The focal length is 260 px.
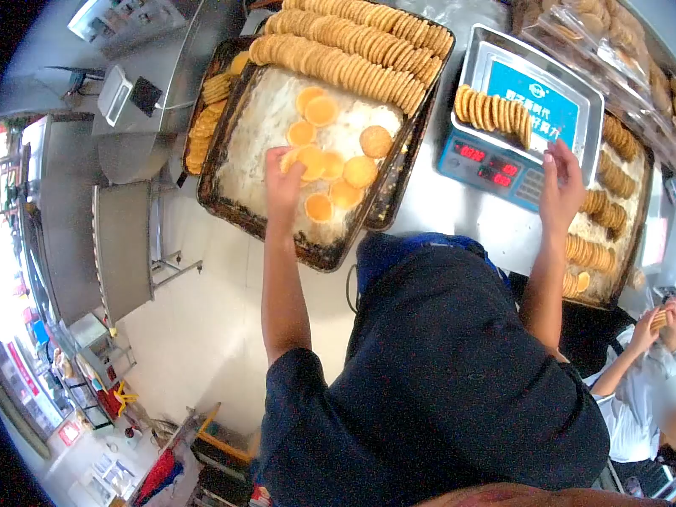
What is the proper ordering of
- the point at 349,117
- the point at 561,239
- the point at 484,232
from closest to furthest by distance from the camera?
the point at 561,239
the point at 349,117
the point at 484,232

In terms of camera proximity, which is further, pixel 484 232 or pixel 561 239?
pixel 484 232

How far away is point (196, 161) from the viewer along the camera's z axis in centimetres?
59.1

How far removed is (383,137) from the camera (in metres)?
0.484

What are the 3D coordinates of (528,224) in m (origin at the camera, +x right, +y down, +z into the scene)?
(0.509, -0.077, 0.563)

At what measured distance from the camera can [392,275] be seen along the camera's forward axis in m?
0.452

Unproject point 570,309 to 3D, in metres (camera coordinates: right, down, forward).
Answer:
(0.670, 0.171, 0.520)

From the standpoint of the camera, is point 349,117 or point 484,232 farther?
point 484,232

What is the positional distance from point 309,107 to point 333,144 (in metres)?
0.101

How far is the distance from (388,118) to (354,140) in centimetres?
8.6

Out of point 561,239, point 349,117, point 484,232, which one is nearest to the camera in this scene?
point 561,239

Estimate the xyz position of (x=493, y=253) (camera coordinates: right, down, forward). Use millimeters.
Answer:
(406, 3, 598)

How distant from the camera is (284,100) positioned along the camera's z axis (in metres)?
0.513

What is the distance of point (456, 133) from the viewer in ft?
1.506

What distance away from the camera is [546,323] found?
32.9 centimetres

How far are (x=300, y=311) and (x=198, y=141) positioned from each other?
0.502 metres

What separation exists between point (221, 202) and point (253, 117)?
0.220 meters

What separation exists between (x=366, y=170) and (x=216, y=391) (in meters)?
2.835

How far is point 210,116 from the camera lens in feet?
1.756

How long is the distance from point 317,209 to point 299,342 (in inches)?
10.98

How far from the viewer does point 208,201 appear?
0.595 m

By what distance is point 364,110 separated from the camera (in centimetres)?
48.4
